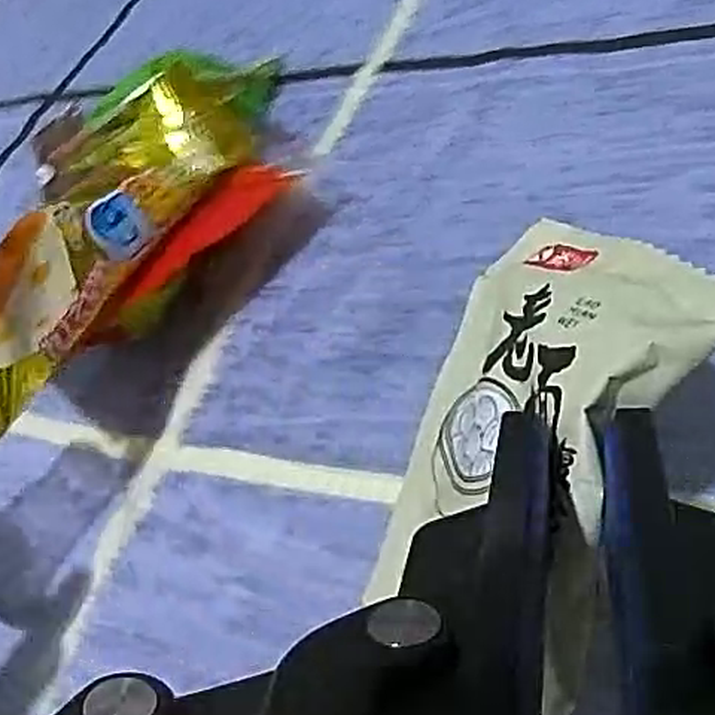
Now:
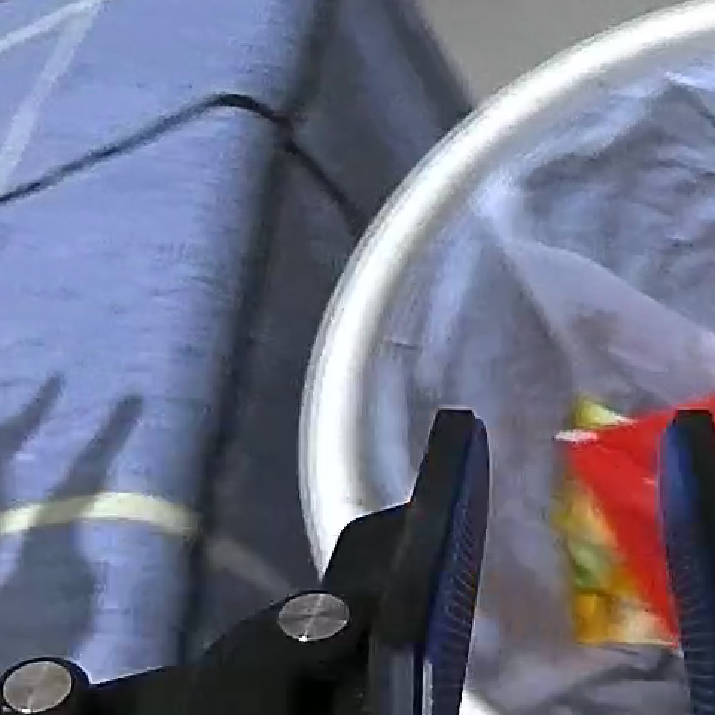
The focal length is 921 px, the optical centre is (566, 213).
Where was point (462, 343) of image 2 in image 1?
out of view
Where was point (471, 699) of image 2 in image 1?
out of view
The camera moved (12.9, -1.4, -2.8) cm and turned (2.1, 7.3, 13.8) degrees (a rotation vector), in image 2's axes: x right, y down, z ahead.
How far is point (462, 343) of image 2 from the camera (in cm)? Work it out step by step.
Match in image 1: out of view, so can't triangulate
Depth ≈ 27.4 cm
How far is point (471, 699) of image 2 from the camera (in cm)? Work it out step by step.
Match in image 1: out of view, so can't triangulate
Depth ≈ 16.8 cm
